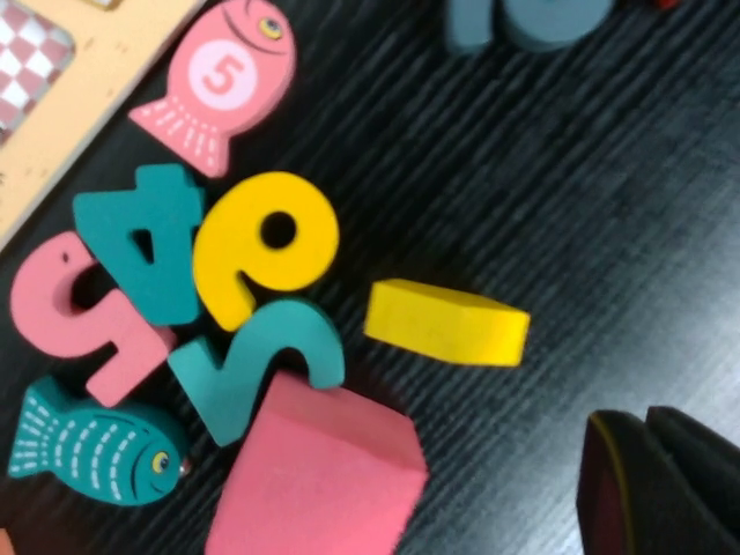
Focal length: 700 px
Prompt: Which has the lower depth value, pixel column 393, row 515 or pixel column 624, row 320?
Response: pixel column 393, row 515

Prompt: I want to know how far pixel column 496, row 359 is from the camera.
Response: 150 millimetres

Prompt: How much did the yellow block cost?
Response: I can't tell the yellow block's price from a photo.

Prompt: How much farther than the point located at column 445, row 322 is pixel column 497, row 193 from the camera?
Response: 25 millimetres

Prompt: Measure the straight-line distance from the table located at column 601, row 175 to the point located at column 445, row 322.
Response: 58 millimetres

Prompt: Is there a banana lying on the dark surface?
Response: No, there isn't.

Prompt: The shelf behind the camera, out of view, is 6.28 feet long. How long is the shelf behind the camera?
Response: 6.28 feet

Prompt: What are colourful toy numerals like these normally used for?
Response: They are normally used to help young children learn numbers and counting.

